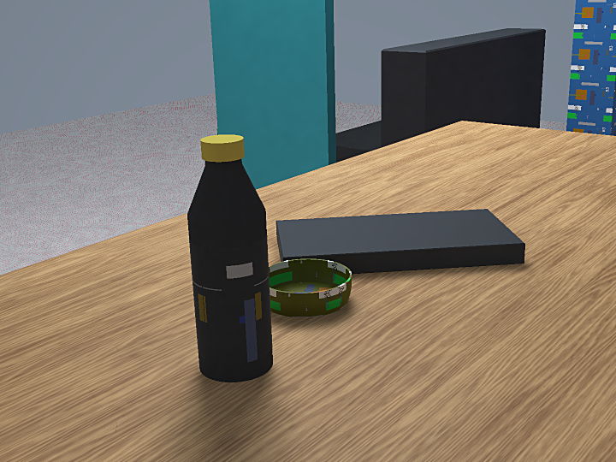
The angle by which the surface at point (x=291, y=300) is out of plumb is 3°.
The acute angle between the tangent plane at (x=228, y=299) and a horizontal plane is 90°.
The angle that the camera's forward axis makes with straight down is 72°.
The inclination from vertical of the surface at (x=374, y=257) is 0°.
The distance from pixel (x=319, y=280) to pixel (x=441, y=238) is 14.2 centimeters.
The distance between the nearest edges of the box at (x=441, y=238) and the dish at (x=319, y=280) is 1.4 centimeters.
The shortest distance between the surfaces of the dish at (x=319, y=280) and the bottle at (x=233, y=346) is 6.2 centimeters.
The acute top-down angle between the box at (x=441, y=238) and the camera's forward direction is 85°.
